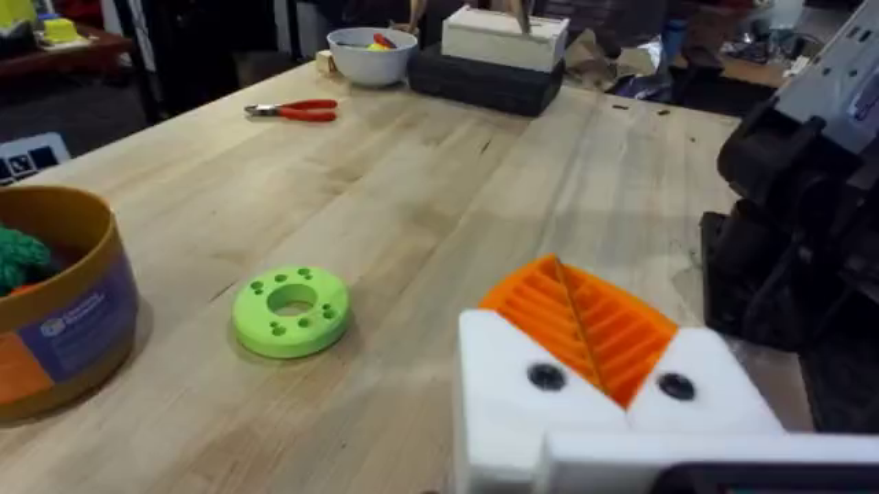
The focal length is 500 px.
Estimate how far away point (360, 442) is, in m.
0.314
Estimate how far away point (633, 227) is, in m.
0.543
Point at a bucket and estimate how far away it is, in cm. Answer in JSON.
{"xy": [69, 320], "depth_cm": 29.0}
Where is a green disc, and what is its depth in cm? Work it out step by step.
Location: (282, 334)
Opposite edges: (234, 312), (346, 312)
Apparent size = 346 − 234 = 112 px
Actual size ≈ 8.3 cm
Depth = focal length × actual size ÷ apparent size = 500 × 8.3 ÷ 112 = 37.1 cm
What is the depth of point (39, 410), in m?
0.309
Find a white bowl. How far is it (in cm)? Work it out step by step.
Location: (371, 67)
Opposite edges: (334, 56), (409, 56)
Apparent size = 409 − 334 = 75 px
Actual size ≈ 12.3 cm
Depth = focal length × actual size ÷ apparent size = 500 × 12.3 ÷ 75 = 82.0 cm
